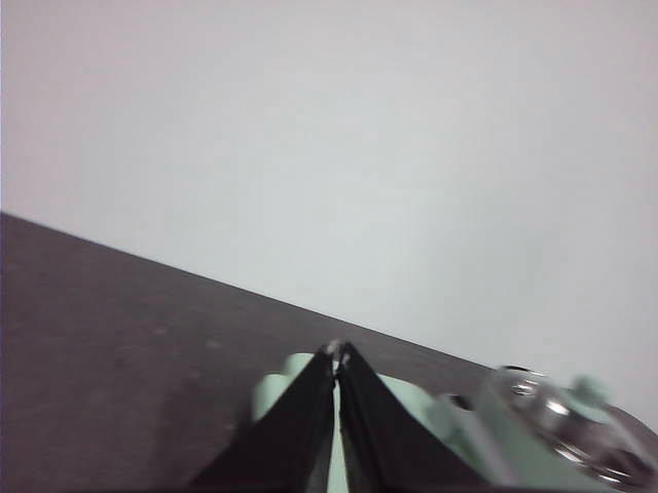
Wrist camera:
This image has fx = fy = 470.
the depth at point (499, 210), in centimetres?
81.2 centimeters
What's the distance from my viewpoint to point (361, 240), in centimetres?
78.0 centimeters
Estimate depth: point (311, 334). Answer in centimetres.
71.7 centimeters
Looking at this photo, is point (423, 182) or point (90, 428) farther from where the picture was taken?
point (423, 182)
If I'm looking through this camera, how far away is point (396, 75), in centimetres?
70.2 centimeters
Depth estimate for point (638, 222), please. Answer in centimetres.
87.6 centimeters
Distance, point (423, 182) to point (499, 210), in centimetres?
15.3 centimeters
